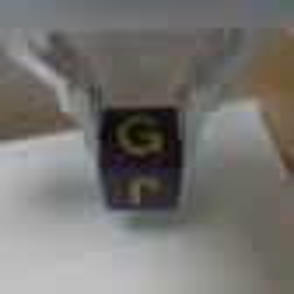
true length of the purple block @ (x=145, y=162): 5.6 cm
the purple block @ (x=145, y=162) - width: 3.9 cm
